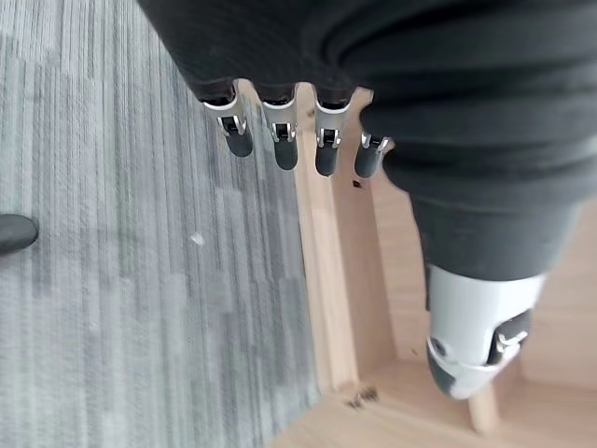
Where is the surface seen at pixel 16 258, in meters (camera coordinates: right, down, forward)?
(-0.455, 0.029, 0.459)

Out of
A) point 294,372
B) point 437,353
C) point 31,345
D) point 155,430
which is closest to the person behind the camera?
point 437,353

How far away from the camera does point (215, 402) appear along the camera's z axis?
2.101 ft

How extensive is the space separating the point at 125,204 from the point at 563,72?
669 millimetres

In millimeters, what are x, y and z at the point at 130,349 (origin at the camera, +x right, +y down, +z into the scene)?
(-324, 204, 545)

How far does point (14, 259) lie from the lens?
45.7 centimetres

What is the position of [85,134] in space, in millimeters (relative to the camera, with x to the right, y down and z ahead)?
(-416, -199, 557)

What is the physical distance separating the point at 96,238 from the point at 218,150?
348 millimetres

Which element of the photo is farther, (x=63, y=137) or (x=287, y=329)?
(x=287, y=329)

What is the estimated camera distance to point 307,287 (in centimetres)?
87.6

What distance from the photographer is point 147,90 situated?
2.135 ft

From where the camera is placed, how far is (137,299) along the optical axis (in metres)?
0.568

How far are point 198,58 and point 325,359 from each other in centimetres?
83.2

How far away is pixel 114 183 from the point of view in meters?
0.575

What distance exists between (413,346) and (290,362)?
400 mm

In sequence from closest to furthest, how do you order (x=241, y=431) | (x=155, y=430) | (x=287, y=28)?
(x=287, y=28)
(x=155, y=430)
(x=241, y=431)

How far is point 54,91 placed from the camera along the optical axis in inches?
21.17

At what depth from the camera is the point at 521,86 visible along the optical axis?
43mm

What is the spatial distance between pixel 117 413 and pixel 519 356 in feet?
2.945

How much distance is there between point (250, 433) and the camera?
68.3 cm

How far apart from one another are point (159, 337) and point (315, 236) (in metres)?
0.466

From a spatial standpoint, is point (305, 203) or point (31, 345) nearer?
point (31, 345)

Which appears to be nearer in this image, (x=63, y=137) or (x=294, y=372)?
(x=63, y=137)
